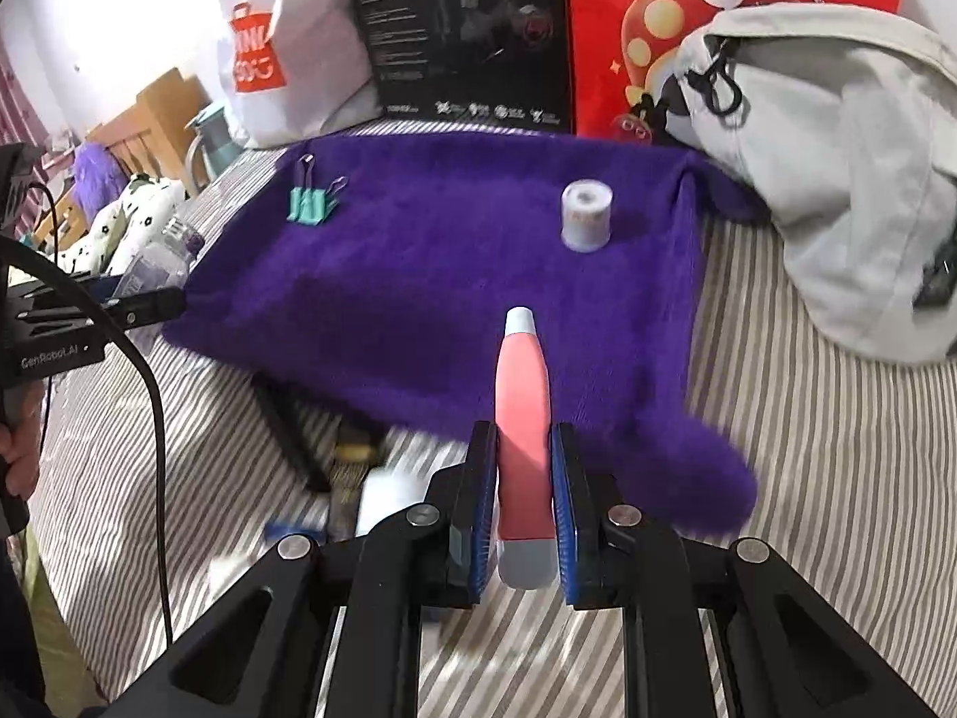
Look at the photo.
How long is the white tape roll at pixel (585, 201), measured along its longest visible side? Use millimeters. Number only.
44

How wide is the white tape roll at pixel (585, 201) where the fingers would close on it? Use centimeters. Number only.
3

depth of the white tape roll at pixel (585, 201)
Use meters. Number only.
0.23

